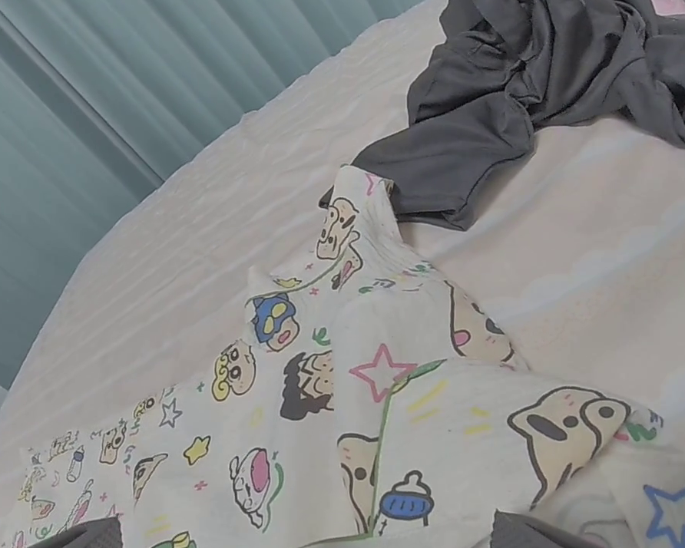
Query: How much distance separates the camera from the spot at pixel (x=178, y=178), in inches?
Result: Estimated at 41.5in.
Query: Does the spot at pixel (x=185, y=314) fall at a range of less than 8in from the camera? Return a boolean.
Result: False
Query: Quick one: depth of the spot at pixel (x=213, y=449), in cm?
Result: Roughly 23.0cm.
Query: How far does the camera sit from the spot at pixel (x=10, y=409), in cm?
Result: Approximately 59.6cm.
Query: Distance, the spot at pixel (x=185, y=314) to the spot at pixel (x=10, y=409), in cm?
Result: Just about 57.5cm.
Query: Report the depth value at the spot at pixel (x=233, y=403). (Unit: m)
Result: That's 0.248m.
